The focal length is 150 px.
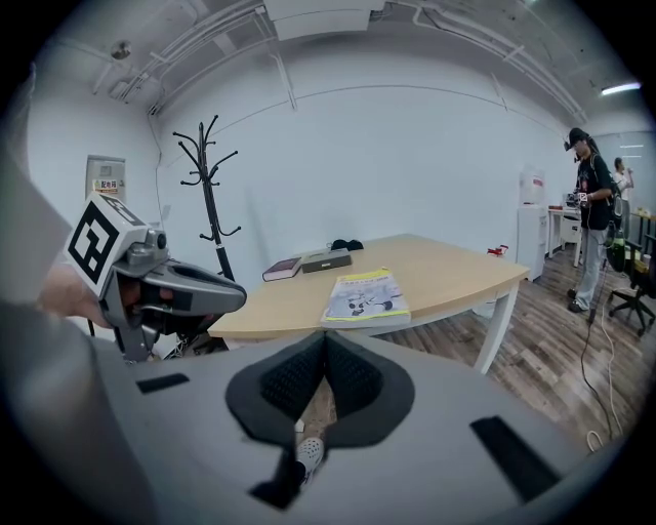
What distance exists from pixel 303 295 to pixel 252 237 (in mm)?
1071

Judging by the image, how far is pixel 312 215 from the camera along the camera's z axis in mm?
1258

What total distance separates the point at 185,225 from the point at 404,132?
7.655ft

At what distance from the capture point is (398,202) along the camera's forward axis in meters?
1.18

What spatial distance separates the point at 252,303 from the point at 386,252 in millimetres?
678

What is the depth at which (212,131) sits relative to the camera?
3.595 ft

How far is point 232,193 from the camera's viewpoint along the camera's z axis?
4.089 ft

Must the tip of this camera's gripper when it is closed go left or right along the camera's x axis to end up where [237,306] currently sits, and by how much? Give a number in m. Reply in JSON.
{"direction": "left", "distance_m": 0.090}

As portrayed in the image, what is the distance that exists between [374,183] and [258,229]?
42.03 inches

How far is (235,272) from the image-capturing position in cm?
141.6

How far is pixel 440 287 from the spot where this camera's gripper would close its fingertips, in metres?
0.40

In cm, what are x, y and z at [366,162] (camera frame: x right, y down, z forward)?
(31.8, -77.4, 112.4)

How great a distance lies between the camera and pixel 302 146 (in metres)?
1.12

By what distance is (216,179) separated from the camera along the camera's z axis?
1.22 meters

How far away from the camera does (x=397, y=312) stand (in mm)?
292

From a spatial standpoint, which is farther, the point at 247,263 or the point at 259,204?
the point at 247,263

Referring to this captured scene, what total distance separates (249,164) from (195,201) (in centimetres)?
71.4

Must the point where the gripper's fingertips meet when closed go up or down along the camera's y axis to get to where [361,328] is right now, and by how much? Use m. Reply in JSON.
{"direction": "down", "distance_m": 0.100}

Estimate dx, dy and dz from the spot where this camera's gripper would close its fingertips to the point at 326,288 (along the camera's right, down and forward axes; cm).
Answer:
(0.4, 5.2, 41.4)

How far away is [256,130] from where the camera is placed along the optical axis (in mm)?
1095

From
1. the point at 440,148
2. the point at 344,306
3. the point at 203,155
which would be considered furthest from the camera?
the point at 440,148

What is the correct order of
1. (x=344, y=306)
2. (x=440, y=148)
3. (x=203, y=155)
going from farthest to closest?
(x=440, y=148) > (x=203, y=155) > (x=344, y=306)

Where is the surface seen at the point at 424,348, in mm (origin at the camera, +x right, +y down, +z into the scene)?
(708, 655, 924)

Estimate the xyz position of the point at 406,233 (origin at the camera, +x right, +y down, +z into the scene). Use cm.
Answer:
(67.8, -21.2, 123.8)

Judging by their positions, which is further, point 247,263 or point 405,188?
point 247,263

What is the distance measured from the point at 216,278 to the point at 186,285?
5.1 cm

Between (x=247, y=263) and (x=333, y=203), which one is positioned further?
(x=247, y=263)
